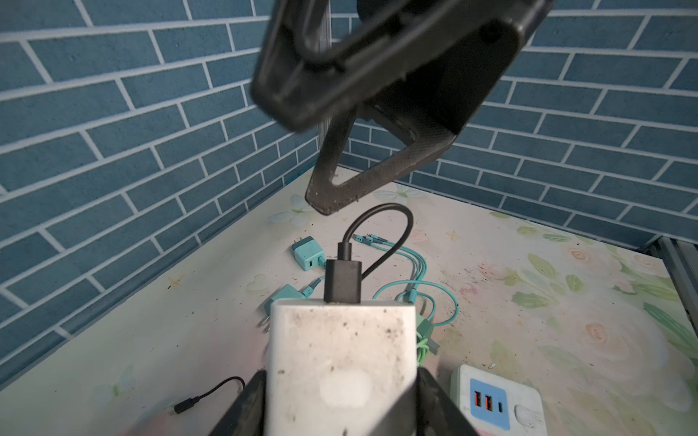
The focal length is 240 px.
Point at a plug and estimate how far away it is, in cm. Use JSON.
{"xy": [309, 253], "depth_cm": 40.1}
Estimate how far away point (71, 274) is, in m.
0.334
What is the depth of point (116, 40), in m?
0.299
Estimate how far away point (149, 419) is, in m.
0.266
